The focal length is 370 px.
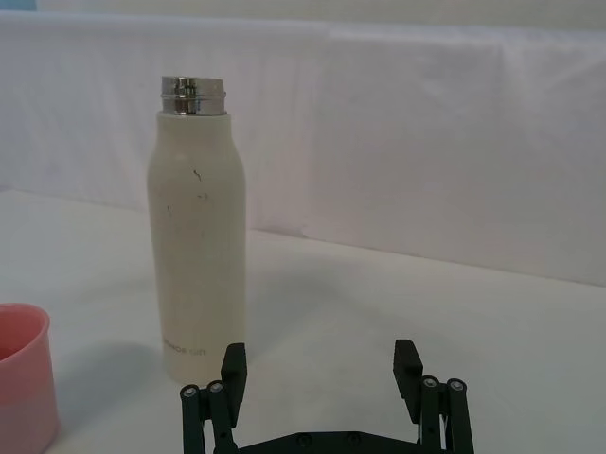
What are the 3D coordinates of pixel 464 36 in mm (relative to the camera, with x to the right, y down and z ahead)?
(181, -225, 421)

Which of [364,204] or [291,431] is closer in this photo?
[291,431]

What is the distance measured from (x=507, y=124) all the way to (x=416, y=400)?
1.319 ft

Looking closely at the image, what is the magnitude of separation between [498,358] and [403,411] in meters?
0.122

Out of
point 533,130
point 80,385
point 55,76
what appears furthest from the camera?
point 55,76

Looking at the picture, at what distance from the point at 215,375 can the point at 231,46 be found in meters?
0.409

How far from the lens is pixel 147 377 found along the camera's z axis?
29.5cm

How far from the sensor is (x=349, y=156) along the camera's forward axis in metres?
0.505

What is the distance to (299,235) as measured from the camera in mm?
573

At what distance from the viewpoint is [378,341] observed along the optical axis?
35.3cm

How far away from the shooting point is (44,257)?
472mm

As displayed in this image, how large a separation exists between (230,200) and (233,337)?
0.373 feet

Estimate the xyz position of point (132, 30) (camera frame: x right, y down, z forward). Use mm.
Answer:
(-242, -282, 513)

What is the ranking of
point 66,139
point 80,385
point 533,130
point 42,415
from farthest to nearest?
point 66,139 > point 533,130 > point 80,385 > point 42,415

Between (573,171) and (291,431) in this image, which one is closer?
(291,431)

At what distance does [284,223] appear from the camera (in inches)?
22.54

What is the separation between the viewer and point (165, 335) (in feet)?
0.941

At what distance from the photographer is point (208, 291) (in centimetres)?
26.3

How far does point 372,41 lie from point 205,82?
0.295 meters

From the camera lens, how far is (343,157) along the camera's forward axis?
50.8 centimetres

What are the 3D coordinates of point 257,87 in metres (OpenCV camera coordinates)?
(-0.066, -0.196, 0.500)

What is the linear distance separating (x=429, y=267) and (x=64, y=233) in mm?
525

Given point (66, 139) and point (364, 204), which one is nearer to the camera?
point (364, 204)
